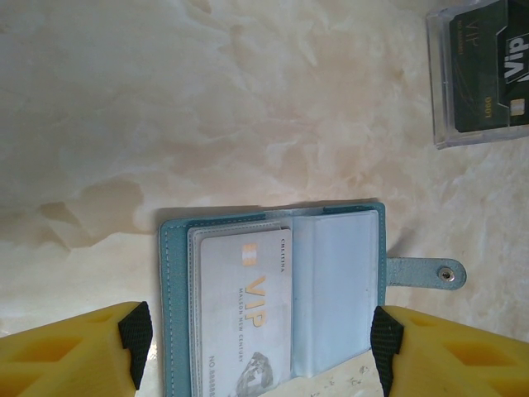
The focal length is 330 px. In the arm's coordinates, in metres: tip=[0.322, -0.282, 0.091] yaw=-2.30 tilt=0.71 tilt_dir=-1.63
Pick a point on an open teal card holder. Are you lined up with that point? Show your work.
Open teal card holder: at (174, 282)
Spot straight below the gripper: (179, 271)
Gap right in the picture: about -0.002 m
Gap up in the picture: about -0.005 m
Picture right, in the arm's axes = (cos(yaw), sin(yaw)) = (cos(-2.30), sin(-2.30)) = (-0.666, -0.746)
Picture up, in the arm's axes = (-sin(yaw), cos(yaw)) = (0.746, -0.666)
Move = gap right * picture right + gap up * picture up = -0.002 * (-0.666, -0.746) + (-0.005) * (0.746, -0.666) = (-0.002, 0.005) m
Target = tip + move = (0.322, -0.282) + (-0.002, 0.005) = (0.320, -0.277) m
Distance to move = sqrt((-0.002)^2 + 0.005^2) = 0.005 m
Lined up (within 0.02 m)? 0.005 < 0.02, so yes
